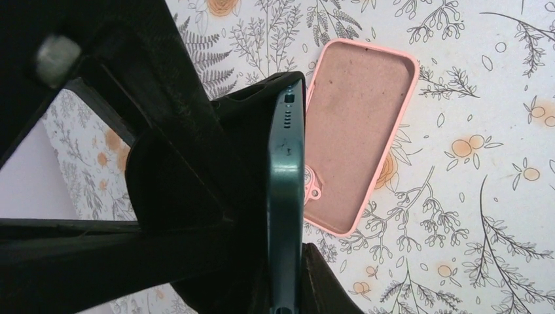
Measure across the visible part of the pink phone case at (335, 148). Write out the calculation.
Real size ≈ 15.4 cm
Edges: (307, 221), (377, 46)
Size in the image = √((377 − 307)² + (221 − 46)²) = 188 px
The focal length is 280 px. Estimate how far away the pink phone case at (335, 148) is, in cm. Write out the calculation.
Distance = focal length × real size / size in the image = 280 × 15.4 / 188 = 22.9 cm
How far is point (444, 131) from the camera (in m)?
0.203
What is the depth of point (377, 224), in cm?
23.1
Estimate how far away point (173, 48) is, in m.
0.052
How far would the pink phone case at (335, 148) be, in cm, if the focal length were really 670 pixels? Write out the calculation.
Distance = focal length × real size / size in the image = 670 × 15.4 / 188 = 54.9 cm
